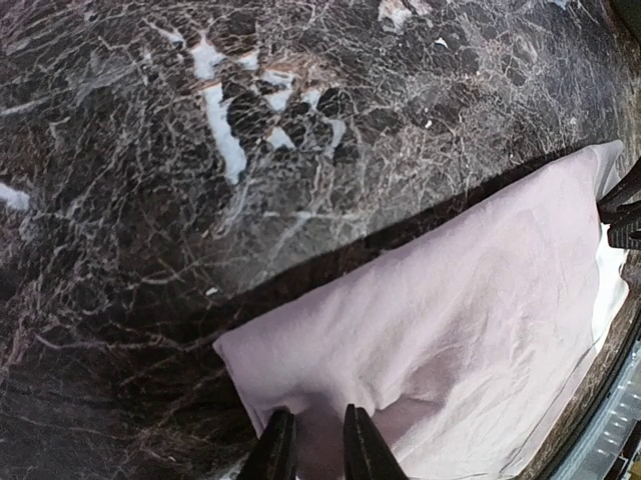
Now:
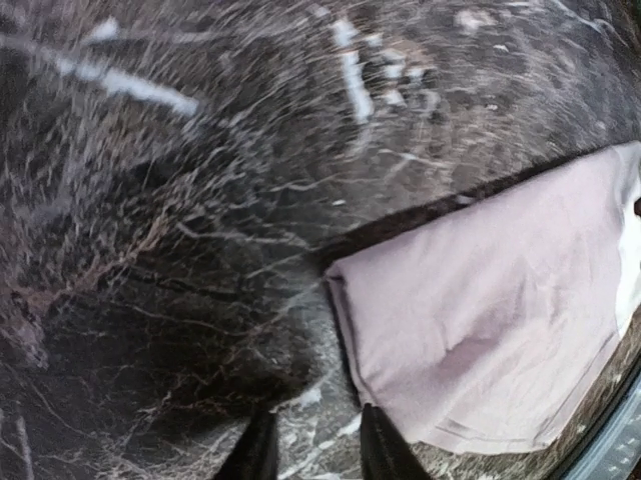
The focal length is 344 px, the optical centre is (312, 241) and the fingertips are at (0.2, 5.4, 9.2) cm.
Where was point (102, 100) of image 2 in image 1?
out of view
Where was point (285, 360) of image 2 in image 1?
[184, 457]
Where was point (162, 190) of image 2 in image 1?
[14, 301]
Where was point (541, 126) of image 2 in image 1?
[496, 137]
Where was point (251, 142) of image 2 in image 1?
[93, 235]
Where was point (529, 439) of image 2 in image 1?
[494, 472]
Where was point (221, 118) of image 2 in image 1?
[56, 210]
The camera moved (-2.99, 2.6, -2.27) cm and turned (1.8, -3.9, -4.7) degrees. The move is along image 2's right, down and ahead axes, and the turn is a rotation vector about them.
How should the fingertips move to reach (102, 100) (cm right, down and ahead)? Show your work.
In image 1: out of view, so can't triangulate
Depth by eye ≈ 8.2 cm
Right of the camera ≈ -6.1 cm
Down from the camera ≈ -4.1 cm
Offset = (right, down, depth) - fingertips = (-6.1, -4.1, 8.2) - (0.2, 5.4, 9.2) = (-6.3, -9.5, -1.0) cm
Between the fingers? no
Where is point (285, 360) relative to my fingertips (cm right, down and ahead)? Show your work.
In image 1: (184, 457)
Lens distortion: too large to triangulate
Depth by eye ≈ 10.9 cm
Right of the camera = (x - centre x) × depth / focal length = (285 - 312) × 10.9 / 344 = -0.9 cm
Down from the camera = (y - centre y) × depth / focal length = (360 - 241) × 10.9 / 344 = 3.8 cm
Offset = (right, down, depth) - fingertips = (-0.9, 3.8, 10.9) - (0.2, 5.4, 9.2) = (-1.1, -1.6, 1.7) cm
Between the fingers? no
